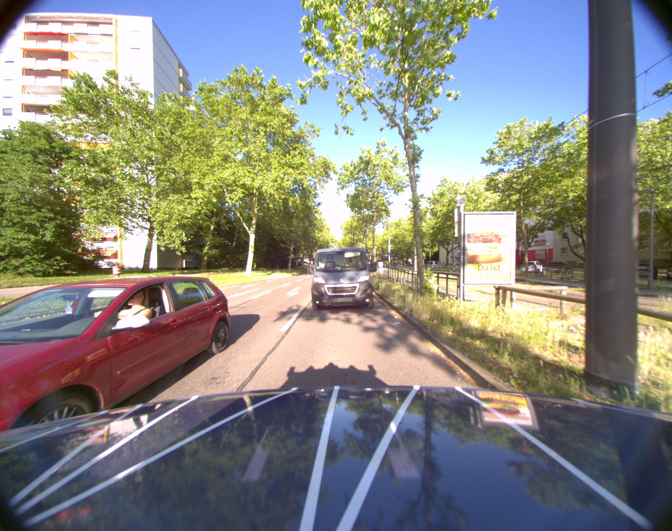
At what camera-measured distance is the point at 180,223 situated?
19.8m

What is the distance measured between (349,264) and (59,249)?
2080 cm

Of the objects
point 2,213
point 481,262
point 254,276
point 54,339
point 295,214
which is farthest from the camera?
point 295,214

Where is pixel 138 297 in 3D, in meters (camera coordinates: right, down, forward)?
(-2.47, 0.36, 2.94)

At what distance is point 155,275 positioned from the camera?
70.9ft

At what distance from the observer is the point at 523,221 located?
739 inches

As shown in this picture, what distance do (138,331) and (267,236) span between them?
49.2 metres

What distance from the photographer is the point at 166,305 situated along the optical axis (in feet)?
10.5

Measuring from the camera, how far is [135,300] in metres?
2.88

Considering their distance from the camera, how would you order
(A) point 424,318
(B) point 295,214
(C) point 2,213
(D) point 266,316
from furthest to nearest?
(B) point 295,214 > (C) point 2,213 > (D) point 266,316 > (A) point 424,318

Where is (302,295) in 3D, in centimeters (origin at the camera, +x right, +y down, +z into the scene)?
(-197, 152, 1322)

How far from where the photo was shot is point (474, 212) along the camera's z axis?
29.0 metres

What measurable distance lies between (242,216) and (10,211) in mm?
17377

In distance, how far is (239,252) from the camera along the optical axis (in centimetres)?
4366

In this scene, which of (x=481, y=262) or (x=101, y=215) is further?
(x=101, y=215)

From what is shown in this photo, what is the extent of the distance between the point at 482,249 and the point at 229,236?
42238mm

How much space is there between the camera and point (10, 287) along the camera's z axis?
12.3 m

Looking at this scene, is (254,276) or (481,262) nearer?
(481,262)

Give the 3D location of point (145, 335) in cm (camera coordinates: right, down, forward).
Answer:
(-219, 77, 269)

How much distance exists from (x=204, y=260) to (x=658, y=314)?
39.8 metres

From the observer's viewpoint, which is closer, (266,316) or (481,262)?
(481,262)

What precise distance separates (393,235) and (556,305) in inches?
2119

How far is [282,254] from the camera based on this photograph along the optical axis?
5801cm
